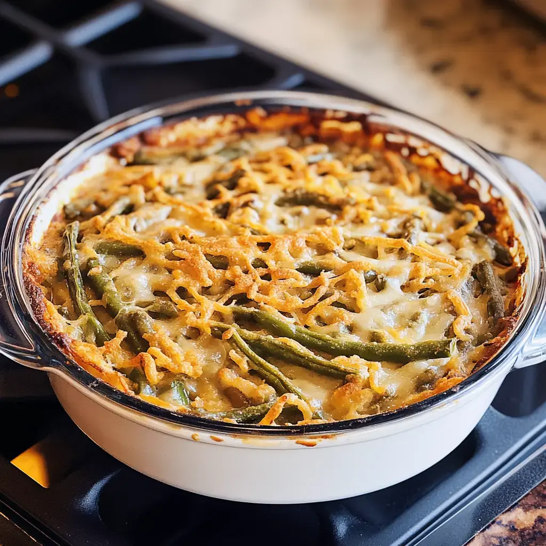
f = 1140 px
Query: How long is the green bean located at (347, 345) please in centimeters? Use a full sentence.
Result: The estimate for the length of the green bean located at (347, 345) is 8.8 centimetres.
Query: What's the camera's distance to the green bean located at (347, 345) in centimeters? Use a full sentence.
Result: The z-distance from the camera to the green bean located at (347, 345) is 44.2 centimetres.
